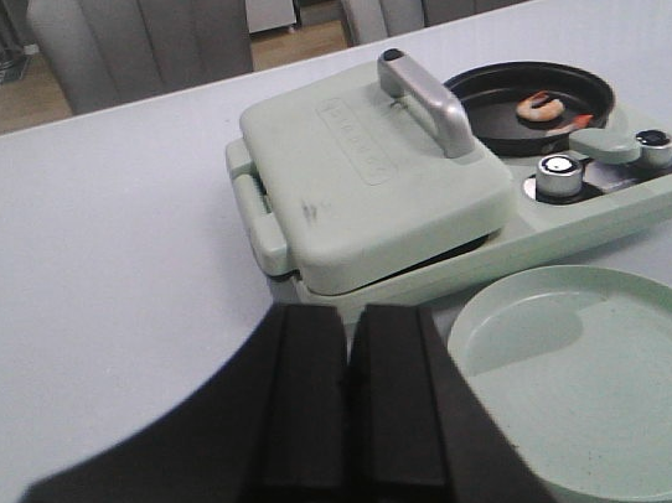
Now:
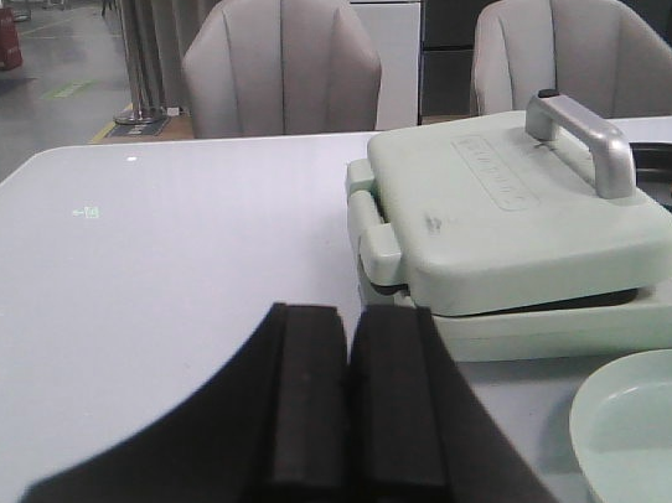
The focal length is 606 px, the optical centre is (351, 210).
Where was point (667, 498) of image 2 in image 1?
[526, 403]
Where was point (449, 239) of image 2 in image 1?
[325, 227]
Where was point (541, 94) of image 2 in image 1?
[386, 57]
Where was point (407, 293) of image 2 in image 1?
[299, 277]
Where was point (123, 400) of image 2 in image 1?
[65, 428]
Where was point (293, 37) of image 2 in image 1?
out of view
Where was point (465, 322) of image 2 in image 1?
[352, 295]
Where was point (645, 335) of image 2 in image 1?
[499, 266]
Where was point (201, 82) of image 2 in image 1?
[53, 34]
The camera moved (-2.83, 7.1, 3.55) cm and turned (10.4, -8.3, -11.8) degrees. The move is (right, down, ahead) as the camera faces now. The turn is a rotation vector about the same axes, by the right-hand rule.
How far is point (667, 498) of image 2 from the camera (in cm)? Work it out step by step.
Same point in image 1: (526, 403)
Lens distortion: small
With the camera's turn undone = (526, 403) rotated by (-10.4, 8.3, 11.8) degrees = (583, 594)
Parallax in y = 594 - 498 = 96 px
Pixels from centre = 594 - 210 = 384 px
Depth = (focal length · move down - pixels from centre · move ahead) / parallax = (606 · 7.1 - 384 · 3.55) / 96 = (4302.6 - 1363.2) / 96 = 2939.4 / 96 = 30.6 cm
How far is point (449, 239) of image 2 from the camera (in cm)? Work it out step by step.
Same point in image 1: (325, 227)
Lens distortion: small
With the camera's turn undone = (325, 227) rotated by (-10.4, 8.3, 11.8) degrees = (398, 342)
Parallax in y = 342 - 239 = 103 px
Pixels from centre = 342 - 210 = 132 px
Depth = (focal length · move down - pixels from centre · move ahead) / parallax = (606 · 7.1 - 132 · 3.55) / 103 = (4302.6 - 468.6) / 103 = 3834 / 103 = 37.2 cm
